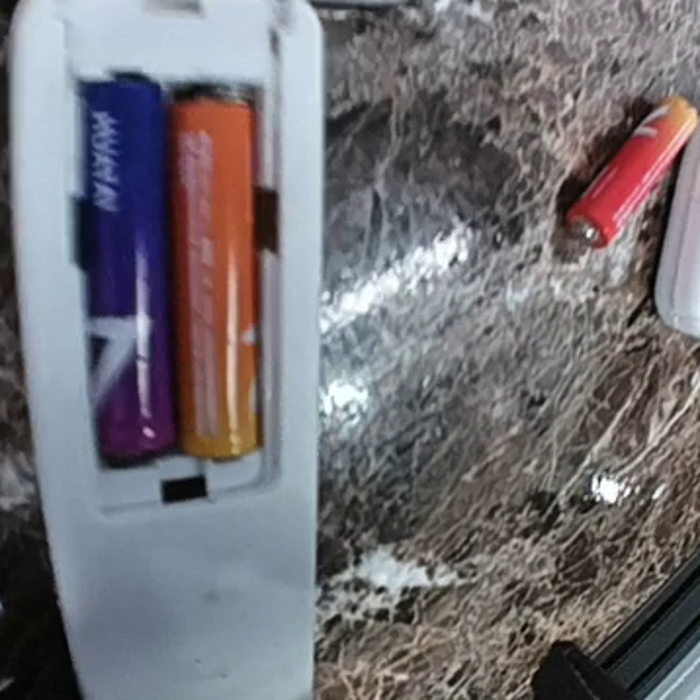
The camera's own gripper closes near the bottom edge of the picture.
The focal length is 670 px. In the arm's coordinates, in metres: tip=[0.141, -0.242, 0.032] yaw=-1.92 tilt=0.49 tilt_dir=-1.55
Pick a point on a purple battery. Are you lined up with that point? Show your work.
Purple battery: pixel (126, 106)
Where the gripper would land: (302, 677)
Offset right in the image ≈ -0.019 m
Offset up in the image ≈ 0.082 m
Image right, in the arm's axes = (cos(yaw), sin(yaw)) = (cos(-1.92), sin(-1.92)) = (-0.342, -0.940)
Image up, in the arm's axes = (-sin(yaw), cos(yaw)) = (0.940, -0.342)
Move = offset right × image right + offset up × image up = -0.019 × (-0.342, -0.940) + 0.082 × (0.940, -0.342) = (0.084, -0.010) m
Goal = tip + move = (0.141, -0.242) + (0.084, -0.010) = (0.225, -0.252) m
Length of the move = √(0.084² + (-0.010)²) = 0.085 m
Lined up (within 0.02 m)? 0.085 ≥ 0.02, so no
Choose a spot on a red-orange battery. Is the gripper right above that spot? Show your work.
Red-orange battery: pixel (638, 169)
Where the gripper would land: (302, 677)
Offset right in the image ≈ 0.082 m
Offset up in the image ≈ 0.076 m
Image right, in the arm's axes = (cos(yaw), sin(yaw)) = (cos(-1.92), sin(-1.92)) = (-0.342, -0.940)
Image up, in the arm's axes = (-sin(yaw), cos(yaw)) = (0.940, -0.342)
Move = offset right × image right + offset up × image up = 0.082 × (-0.342, -0.940) + 0.076 × (0.940, -0.342) = (0.043, -0.103) m
Goal = tip + move = (0.141, -0.242) + (0.043, -0.103) = (0.184, -0.345) m
Length of the move = √(0.043² + (-0.103)²) = 0.112 m
Lined up (within 0.02 m)? 0.112 ≥ 0.02, so no
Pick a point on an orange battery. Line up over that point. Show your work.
Orange battery: pixel (214, 120)
Where the gripper would land: (302, 677)
Offset right in the image ≈ -0.010 m
Offset up in the image ≈ 0.080 m
Image right, in the arm's axes = (cos(yaw), sin(yaw)) = (cos(-1.92), sin(-1.92)) = (-0.342, -0.940)
Image up, in the arm's axes = (-sin(yaw), cos(yaw)) = (0.940, -0.342)
Move = offset right × image right + offset up × image up = -0.010 × (-0.342, -0.940) + 0.080 × (0.940, -0.342) = (0.079, -0.018) m
Goal = tip + move = (0.141, -0.242) + (0.079, -0.018) = (0.220, -0.260) m
Length of the move = √(0.079² + (-0.018)²) = 0.081 m
Lined up before moving (within 0.02 m)? 0.081 ≥ 0.02, so no
